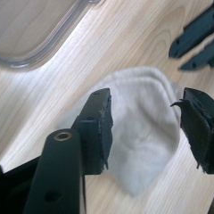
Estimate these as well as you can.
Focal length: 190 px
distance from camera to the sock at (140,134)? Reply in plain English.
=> 17.3 cm or so.
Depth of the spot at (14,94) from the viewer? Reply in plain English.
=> Roughly 17.2 cm.
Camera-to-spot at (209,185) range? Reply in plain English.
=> Looks like 16.9 cm.
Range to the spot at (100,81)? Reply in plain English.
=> About 18.0 cm from the camera.
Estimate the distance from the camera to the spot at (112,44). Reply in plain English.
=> That's 18.8 cm.
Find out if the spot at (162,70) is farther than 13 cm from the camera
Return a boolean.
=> true
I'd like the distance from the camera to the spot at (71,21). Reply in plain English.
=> Looks like 18.9 cm.
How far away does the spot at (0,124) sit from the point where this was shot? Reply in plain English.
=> Roughly 16.7 cm.
